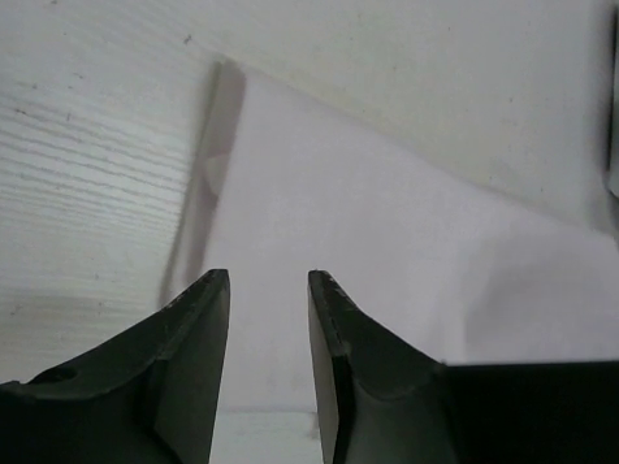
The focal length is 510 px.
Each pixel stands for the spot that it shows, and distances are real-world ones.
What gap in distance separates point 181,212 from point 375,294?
0.137m

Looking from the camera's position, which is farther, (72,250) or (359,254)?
(359,254)

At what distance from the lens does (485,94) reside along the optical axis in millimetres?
401

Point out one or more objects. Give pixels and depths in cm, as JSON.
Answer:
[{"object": "garment", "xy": [395, 244], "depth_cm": 31.8}]

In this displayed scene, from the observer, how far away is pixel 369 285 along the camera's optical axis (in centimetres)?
30.0

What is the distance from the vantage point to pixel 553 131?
19.52 inches

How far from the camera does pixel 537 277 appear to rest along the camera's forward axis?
1.472 feet

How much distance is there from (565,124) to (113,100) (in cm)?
46.9

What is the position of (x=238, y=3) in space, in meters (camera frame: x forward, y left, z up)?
(0.233, 0.033, 0.107)

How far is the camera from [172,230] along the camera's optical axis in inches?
8.24

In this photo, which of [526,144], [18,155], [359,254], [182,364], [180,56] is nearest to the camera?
[182,364]

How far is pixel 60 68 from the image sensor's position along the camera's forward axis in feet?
0.582

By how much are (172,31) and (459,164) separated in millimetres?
236

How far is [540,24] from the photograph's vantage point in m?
0.477

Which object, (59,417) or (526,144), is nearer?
(59,417)

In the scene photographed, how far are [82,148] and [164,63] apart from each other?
0.170 feet

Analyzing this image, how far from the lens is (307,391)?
0.264 m

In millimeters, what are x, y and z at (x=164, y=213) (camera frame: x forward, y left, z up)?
(207, 60, 8)
